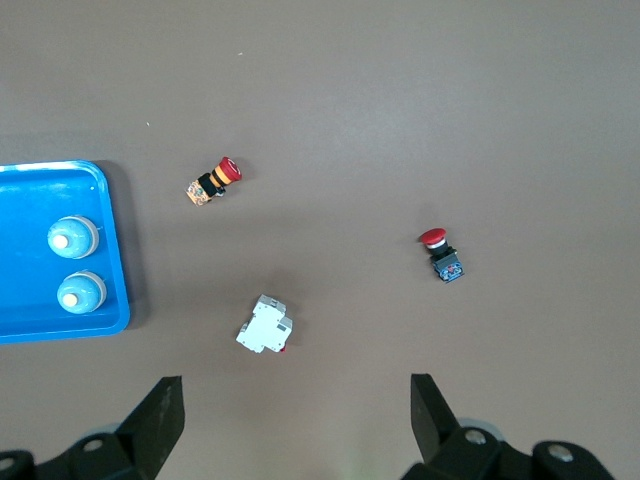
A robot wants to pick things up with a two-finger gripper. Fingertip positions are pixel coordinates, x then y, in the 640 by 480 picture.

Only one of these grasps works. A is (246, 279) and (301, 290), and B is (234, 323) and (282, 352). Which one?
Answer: B

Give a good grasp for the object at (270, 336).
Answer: [[240, 315], [295, 330]]

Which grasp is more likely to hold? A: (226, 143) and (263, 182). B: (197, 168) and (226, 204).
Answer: B

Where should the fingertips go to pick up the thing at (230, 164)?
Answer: [[203, 166], [229, 198]]

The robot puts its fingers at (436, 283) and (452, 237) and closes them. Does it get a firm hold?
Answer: Yes

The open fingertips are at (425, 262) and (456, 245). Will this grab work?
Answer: Yes

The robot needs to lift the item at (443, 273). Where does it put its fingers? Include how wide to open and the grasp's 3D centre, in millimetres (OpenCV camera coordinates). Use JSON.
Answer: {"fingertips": [[423, 261], [457, 246]], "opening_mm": 57, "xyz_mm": [183, 19, 596]}

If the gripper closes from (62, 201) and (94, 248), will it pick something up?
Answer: No

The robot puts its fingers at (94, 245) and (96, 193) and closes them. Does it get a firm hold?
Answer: No

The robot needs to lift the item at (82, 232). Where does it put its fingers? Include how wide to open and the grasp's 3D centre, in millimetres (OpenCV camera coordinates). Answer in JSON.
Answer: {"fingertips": [[66, 209], [88, 262]], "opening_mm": 83, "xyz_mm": [-365, -8, 573]}

